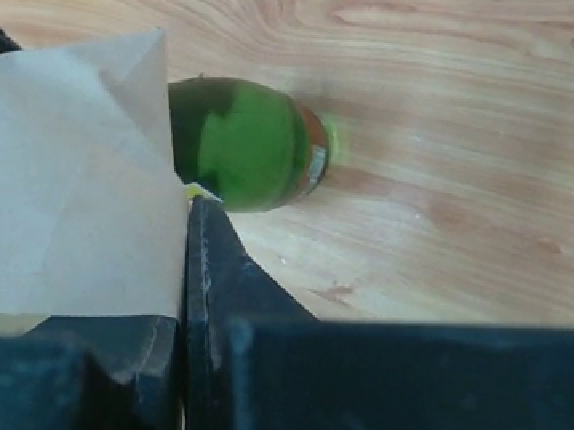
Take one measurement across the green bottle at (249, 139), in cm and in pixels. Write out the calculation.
Real span ≈ 6.2 cm
Edges: (249, 82), (249, 210)
Span in the image = 210 − 82 = 128 px
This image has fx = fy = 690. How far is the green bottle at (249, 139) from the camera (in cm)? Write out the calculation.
Depth = focal length × real span / span in the image = 690 × 6.2 / 128 = 33.4 cm
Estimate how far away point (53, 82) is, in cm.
14.2
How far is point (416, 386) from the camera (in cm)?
3.3
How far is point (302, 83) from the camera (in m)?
0.403
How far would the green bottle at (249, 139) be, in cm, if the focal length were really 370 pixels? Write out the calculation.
Depth = focal length × real span / span in the image = 370 × 6.2 / 128 = 17.9 cm
